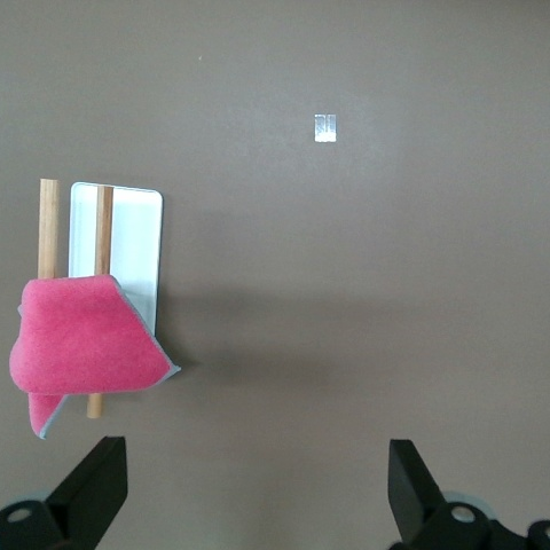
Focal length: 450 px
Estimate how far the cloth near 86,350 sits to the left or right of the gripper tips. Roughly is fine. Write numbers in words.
Left by nineteen centimetres.
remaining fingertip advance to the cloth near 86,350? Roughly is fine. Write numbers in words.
Twenty-six centimetres.
